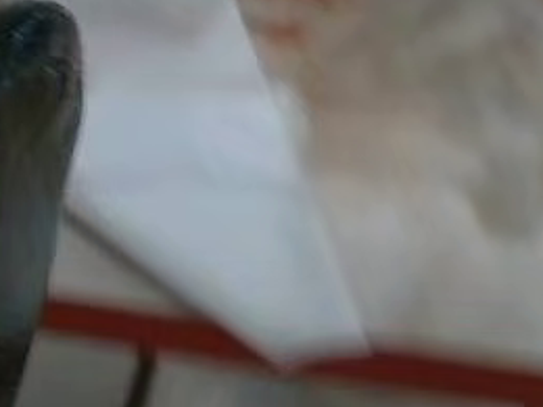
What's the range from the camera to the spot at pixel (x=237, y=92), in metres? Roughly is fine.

Looks like 0.21 metres.

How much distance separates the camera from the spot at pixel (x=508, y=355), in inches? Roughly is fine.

Looks like 6 inches.

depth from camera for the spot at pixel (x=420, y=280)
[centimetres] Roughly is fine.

Somewhere near 16 centimetres.

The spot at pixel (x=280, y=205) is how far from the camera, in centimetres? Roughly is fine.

It's about 18 centimetres away.

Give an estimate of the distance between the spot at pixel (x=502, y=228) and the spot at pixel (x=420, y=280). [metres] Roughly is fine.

Around 0.02 metres.

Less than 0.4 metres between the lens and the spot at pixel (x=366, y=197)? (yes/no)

yes

